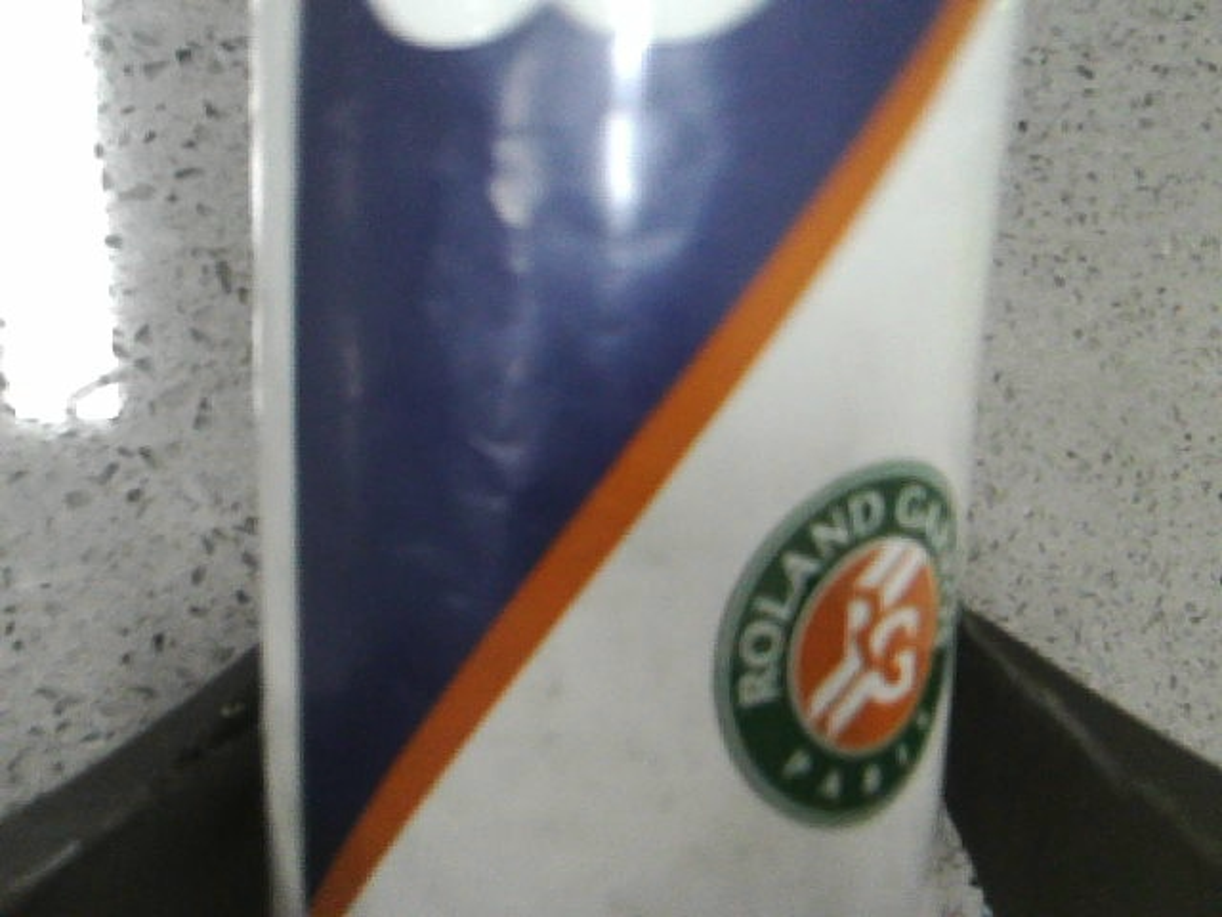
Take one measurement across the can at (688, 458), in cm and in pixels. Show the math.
Real size ≈ 5.8 cm
Endpoints: (262, 458), (969, 458)
Size in pixels = 969 − 262 = 707 px
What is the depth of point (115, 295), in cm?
11.9
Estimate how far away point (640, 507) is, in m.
0.067
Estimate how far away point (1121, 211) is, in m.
0.169
